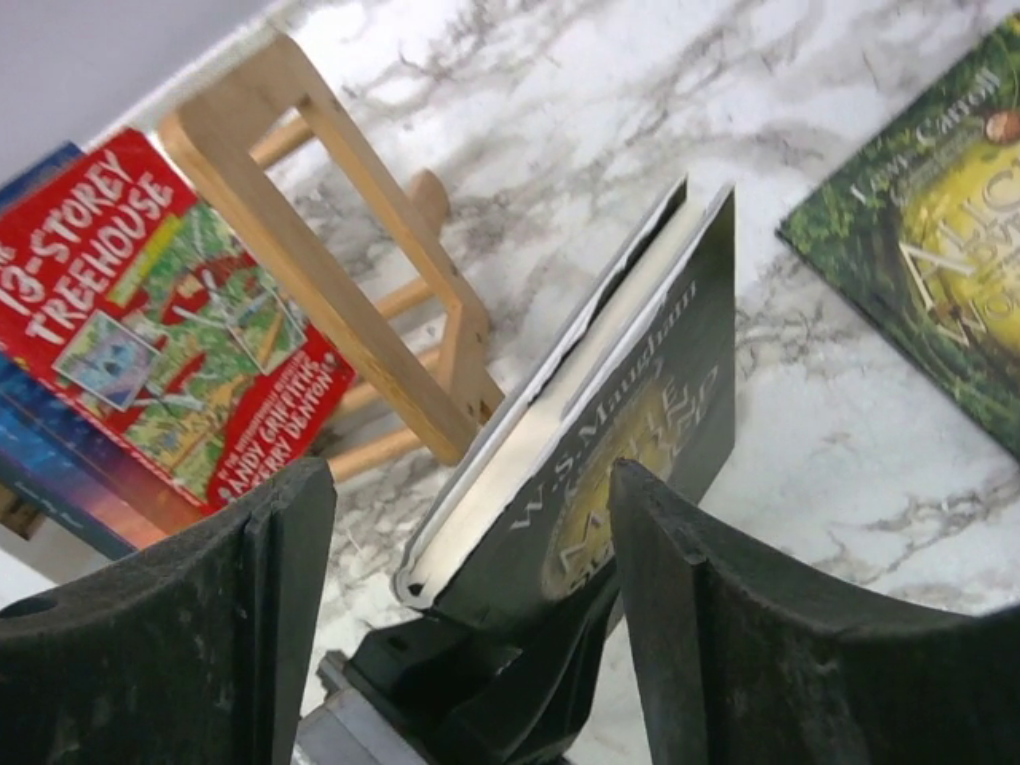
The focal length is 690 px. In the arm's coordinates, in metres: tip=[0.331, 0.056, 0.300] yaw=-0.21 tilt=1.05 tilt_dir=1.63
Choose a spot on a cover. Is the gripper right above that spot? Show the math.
Cover: at (979, 230)
Going straight down, the gripper lands at: (538, 473)
Offset right in the picture ≈ 0.151 m
Offset up in the picture ≈ 0.119 m
Picture right, in the arm's axes = (cos(yaw), sin(yaw)) = (cos(-0.21), sin(-0.21)) = (0.978, -0.208)
Picture up, in the arm's axes = (-sin(yaw), cos(yaw)) = (0.208, 0.978)
Move = offset right * picture right + offset up * picture up = 0.151 * (0.978, -0.208) + 0.119 * (0.208, 0.978) = (0.172, 0.085) m
Target = tip + move = (0.331, 0.056) + (0.172, 0.085) = (0.503, 0.141) m
Distance to move = sqrt(0.172^2 + 0.085^2) = 0.192 m
Lined up (within 0.02 m)? 0.192 >= 0.02, so no
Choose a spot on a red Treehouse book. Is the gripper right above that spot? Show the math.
Red Treehouse book: at (110, 286)
Going straight down, the gripper lands at: (538, 473)
Offset right in the picture ≈ -0.258 m
Offset up in the picture ≈ 0.097 m
Picture right, in the arm's axes = (cos(yaw), sin(yaw)) = (cos(-0.21), sin(-0.21)) = (0.978, -0.208)
Picture up, in the arm's axes = (-sin(yaw), cos(yaw)) = (0.208, 0.978)
Move = offset right * picture right + offset up * picture up = -0.258 * (0.978, -0.208) + 0.097 * (0.208, 0.978) = (-0.232, 0.149) m
Target = tip + move = (0.331, 0.056) + (-0.232, 0.149) = (0.099, 0.205) m
Distance to move = sqrt((-0.232)^2 + 0.149^2) = 0.276 m
Lined up (within 0.02 m)? 0.276 >= 0.02, so no
